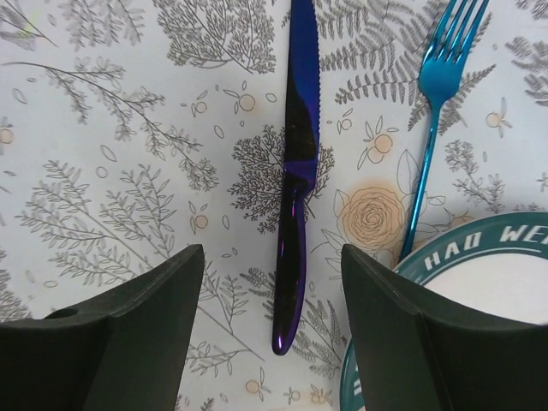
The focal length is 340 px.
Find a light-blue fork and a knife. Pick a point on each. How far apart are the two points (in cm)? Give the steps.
Light-blue fork: at (448, 51), depth ≈ 18.6 cm
Knife: at (303, 66), depth ≈ 18.6 cm
Difference in the image plane ≈ 8.1 cm
Depth difference = 18.6 - 18.6 = 0.0 cm
Straight-line distance = √(difference in the image plane² + depth difference²) = √(8.1² + 0.0²) = 8.1 cm
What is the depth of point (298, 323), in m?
0.203
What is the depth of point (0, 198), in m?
0.188
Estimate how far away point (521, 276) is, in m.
0.198
